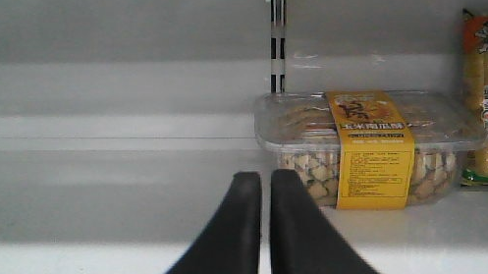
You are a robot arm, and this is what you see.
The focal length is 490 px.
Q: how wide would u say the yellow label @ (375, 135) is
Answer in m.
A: 0.069 metres
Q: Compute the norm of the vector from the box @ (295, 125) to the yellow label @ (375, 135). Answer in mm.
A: 87 millimetres
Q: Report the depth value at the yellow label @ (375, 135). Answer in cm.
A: 47.8 centimetres
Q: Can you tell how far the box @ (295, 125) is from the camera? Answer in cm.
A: 51.9 centimetres
